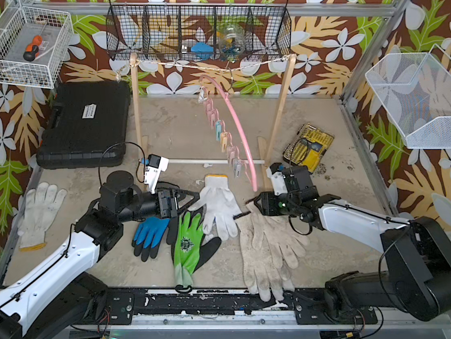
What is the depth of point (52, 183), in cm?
98.3
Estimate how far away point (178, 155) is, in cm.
105.2
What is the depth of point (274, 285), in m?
0.777
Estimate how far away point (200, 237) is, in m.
0.858
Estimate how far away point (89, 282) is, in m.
0.675
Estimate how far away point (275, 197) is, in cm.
83.8
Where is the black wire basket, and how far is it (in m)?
(182, 28), 0.994 m
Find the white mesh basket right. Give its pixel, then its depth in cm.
(431, 103), 82.8 cm
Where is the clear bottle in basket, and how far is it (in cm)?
(234, 34), 93.9 cm
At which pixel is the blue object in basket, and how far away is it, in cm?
(202, 51), 96.0 cm
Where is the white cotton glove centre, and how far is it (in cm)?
(219, 206), 92.2 cm
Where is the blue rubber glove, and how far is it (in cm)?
(146, 241), 83.2 cm
